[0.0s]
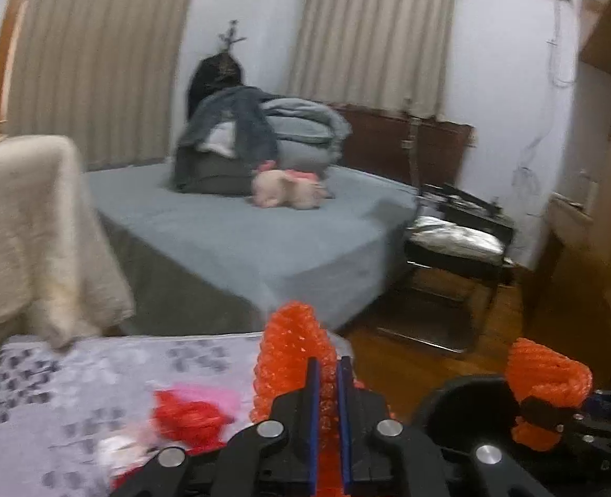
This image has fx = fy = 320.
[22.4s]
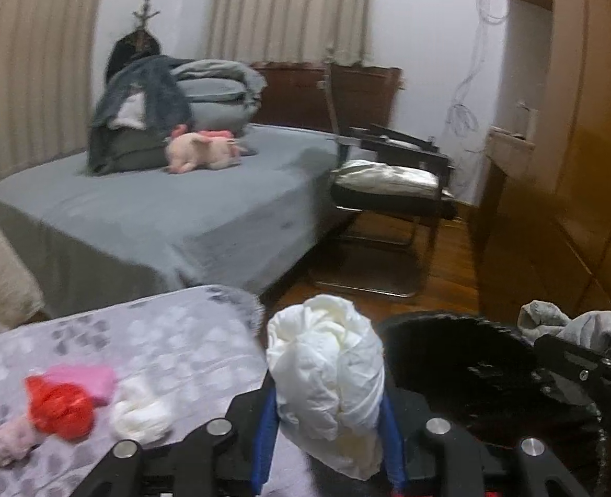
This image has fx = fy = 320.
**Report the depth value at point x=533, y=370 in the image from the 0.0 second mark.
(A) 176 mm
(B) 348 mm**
(A)

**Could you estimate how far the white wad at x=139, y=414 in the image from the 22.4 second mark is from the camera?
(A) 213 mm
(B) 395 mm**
(A)

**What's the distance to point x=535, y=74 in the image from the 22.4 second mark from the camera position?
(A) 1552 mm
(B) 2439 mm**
(A)

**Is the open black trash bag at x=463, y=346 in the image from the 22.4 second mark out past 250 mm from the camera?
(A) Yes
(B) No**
(A)

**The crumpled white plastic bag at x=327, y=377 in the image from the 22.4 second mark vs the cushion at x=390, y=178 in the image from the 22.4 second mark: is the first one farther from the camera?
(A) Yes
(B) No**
(B)

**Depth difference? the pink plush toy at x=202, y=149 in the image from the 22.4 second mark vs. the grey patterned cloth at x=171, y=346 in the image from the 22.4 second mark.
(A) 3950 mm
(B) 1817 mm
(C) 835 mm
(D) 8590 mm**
(C)

